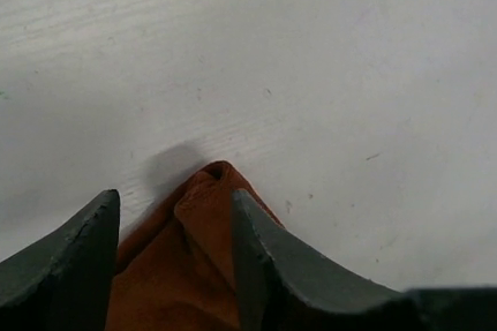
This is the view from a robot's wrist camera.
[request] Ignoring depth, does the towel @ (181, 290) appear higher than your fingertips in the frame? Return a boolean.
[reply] False.
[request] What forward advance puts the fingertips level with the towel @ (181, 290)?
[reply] Roughly 6 millimeters.
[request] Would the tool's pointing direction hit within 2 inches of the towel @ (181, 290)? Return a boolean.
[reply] False
